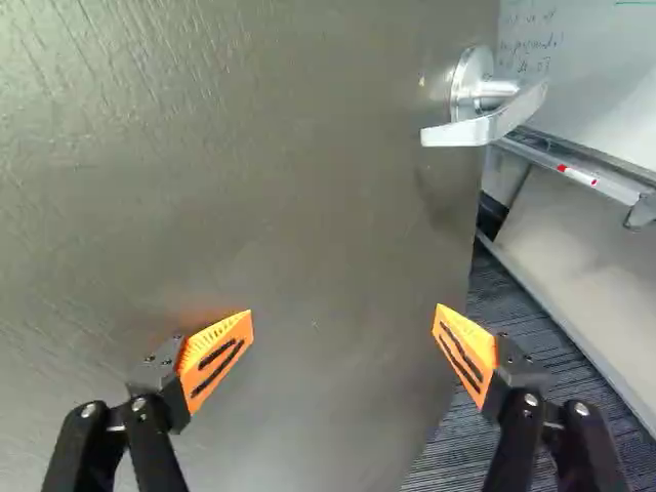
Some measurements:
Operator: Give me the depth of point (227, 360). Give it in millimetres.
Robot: 156
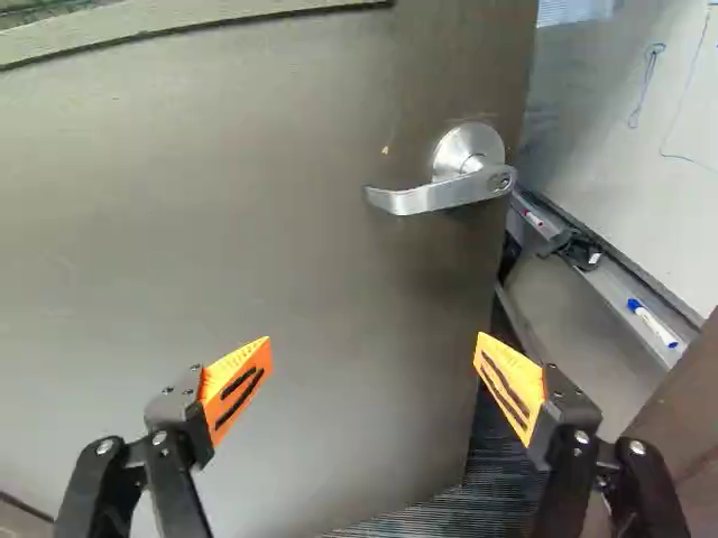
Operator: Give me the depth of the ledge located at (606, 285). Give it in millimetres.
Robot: 577
